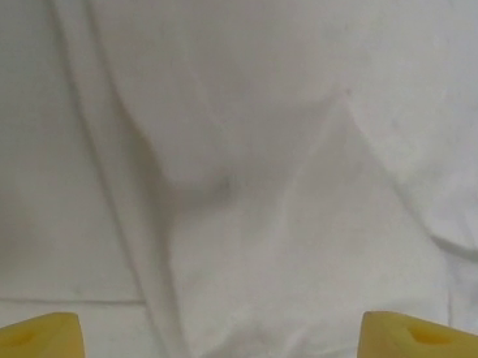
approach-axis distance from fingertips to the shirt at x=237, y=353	3.2 centimeters
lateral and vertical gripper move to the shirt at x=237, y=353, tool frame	right by 0.5 centimeters, down by 3.9 centimeters
